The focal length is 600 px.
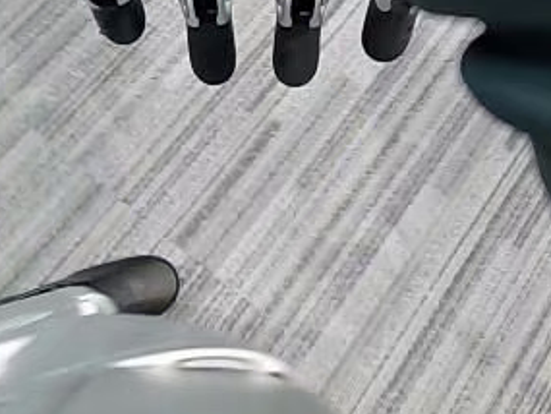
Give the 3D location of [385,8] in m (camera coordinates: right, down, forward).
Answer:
(0.029, -0.052, 0.154)

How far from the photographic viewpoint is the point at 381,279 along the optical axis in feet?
1.956

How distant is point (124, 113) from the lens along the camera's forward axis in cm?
57.6

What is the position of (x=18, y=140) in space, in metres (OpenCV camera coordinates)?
(-0.240, -0.063, 0.556)

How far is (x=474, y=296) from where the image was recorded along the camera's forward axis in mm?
611

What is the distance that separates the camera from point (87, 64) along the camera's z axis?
0.577 metres

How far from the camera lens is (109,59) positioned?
581mm

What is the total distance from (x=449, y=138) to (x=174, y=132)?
0.939ft

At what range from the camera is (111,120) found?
57.3cm

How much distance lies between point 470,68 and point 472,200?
0.579 m

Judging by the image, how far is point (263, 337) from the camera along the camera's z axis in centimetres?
56.7

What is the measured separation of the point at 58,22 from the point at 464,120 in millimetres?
429

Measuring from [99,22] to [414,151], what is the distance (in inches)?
19.60

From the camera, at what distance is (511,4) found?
0.061 meters

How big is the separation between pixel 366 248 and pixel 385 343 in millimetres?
90

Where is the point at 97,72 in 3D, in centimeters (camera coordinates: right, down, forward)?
(-17.4, -13.2, 57.7)

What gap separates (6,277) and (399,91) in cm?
42.1

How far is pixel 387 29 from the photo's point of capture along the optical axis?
0.542 feet
